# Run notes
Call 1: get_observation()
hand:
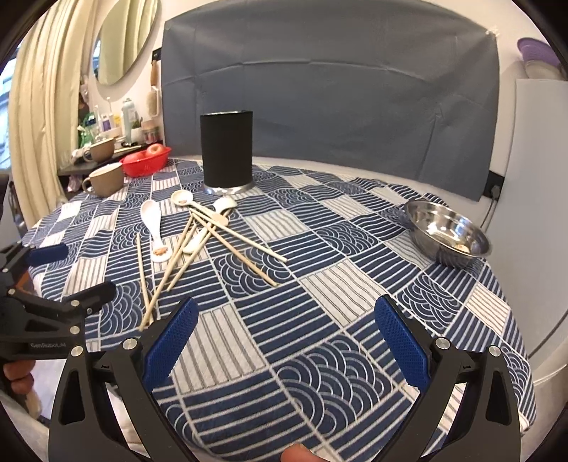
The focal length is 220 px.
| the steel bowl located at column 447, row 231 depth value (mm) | 296 |
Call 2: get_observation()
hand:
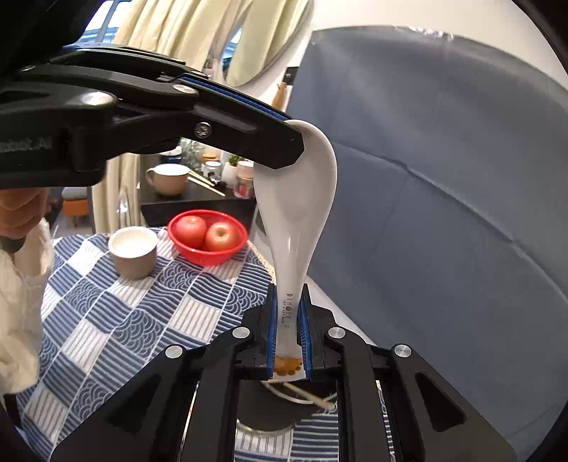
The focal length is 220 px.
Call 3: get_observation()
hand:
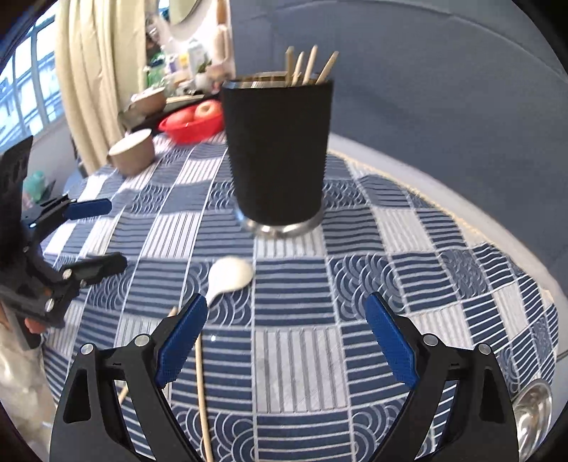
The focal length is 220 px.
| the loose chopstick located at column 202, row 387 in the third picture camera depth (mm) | 137 |
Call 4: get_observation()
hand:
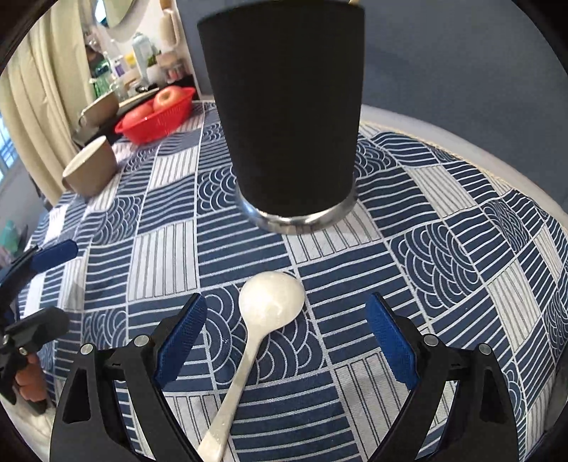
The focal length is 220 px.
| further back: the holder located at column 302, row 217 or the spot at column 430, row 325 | holder located at column 302, row 217 |
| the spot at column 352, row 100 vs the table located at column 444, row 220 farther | table located at column 444, row 220 |
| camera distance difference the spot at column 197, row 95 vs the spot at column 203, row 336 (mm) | 374 |
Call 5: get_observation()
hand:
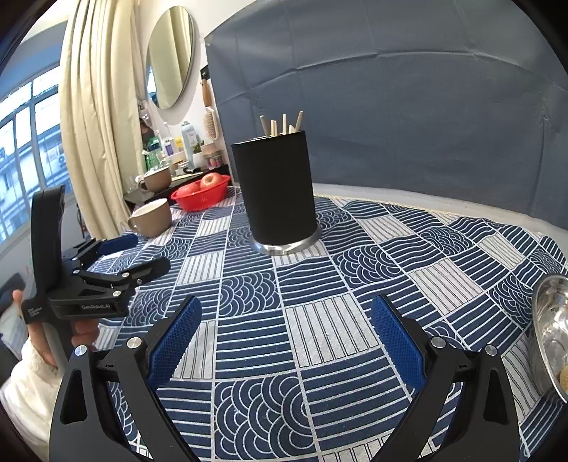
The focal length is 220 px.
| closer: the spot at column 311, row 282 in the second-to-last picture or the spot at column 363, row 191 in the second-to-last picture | spot at column 311, row 282 in the second-to-last picture |
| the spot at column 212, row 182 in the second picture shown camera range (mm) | 664 |
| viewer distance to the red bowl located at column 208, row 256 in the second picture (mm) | 412 |
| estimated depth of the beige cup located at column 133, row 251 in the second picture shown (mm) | 324 |
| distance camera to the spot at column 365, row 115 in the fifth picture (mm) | 394 |
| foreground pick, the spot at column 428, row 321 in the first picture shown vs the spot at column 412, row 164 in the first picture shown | spot at column 428, row 321 in the first picture shown |
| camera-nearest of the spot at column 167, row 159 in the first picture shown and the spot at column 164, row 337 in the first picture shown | spot at column 164, row 337 in the first picture shown |
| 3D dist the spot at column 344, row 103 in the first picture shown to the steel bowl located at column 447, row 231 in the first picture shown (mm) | 424 |
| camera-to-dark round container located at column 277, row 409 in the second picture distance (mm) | 139 |
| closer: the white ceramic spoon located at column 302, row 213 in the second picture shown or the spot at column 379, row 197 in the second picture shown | white ceramic spoon located at column 302, row 213 in the second picture shown |
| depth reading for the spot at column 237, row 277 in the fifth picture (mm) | 281 |
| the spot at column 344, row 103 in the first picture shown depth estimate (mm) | 501 |
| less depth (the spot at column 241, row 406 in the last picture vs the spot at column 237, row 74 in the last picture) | spot at column 241, row 406 in the last picture |
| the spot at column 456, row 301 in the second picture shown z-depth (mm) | 249 |
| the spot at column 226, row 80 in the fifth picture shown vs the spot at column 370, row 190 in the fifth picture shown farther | spot at column 226, row 80 in the fifth picture shown |
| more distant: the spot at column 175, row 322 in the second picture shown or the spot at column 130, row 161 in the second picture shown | spot at column 130, row 161 in the second picture shown |
